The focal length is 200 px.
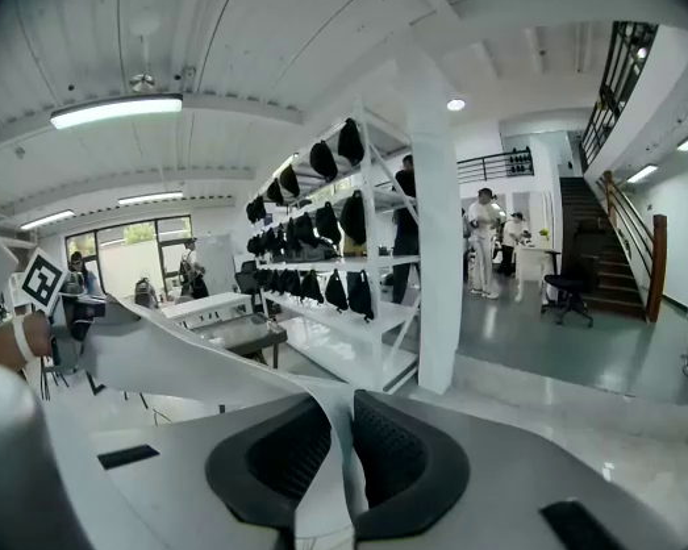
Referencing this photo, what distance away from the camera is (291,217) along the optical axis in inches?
61.60

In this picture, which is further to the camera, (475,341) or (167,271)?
(167,271)

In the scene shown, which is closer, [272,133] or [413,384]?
[413,384]

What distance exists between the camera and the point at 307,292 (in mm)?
1404

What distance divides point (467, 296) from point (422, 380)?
2.07m

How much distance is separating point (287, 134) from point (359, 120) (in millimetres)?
2035

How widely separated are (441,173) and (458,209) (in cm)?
26.2

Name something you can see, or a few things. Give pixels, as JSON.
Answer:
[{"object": "cloth", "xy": [182, 349]}]

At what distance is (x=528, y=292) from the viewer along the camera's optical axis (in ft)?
8.14

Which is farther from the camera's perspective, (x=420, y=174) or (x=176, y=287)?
(x=176, y=287)

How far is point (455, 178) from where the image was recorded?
3.788 feet

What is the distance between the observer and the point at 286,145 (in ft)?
8.39

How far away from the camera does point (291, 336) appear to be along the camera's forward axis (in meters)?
2.38

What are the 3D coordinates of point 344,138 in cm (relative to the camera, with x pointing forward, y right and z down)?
(93.6, -0.3, -70.6)

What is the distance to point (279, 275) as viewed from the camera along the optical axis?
6.322 ft

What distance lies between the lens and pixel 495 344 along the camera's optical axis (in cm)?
133.7

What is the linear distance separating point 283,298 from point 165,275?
4225 millimetres

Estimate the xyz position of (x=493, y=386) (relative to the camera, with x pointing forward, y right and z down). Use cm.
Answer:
(108.3, 107.1, 77.4)
